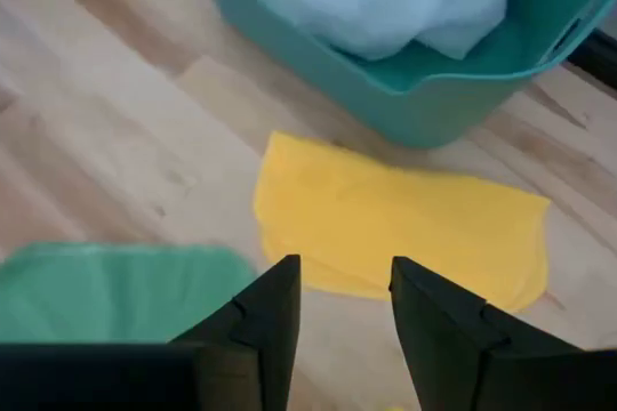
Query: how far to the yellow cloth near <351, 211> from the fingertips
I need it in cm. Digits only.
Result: 16.6
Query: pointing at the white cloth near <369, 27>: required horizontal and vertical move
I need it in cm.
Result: right by 3.0 and up by 8.4
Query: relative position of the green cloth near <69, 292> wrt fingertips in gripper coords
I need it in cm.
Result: left by 18.0, down by 8.9 and forward by 12.2
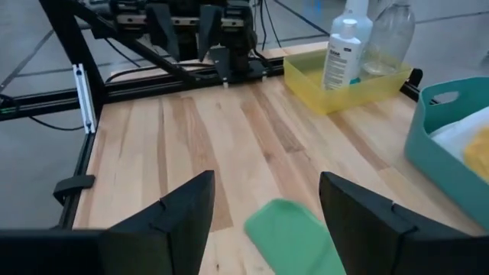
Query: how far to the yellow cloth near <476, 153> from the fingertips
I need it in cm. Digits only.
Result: 41.5
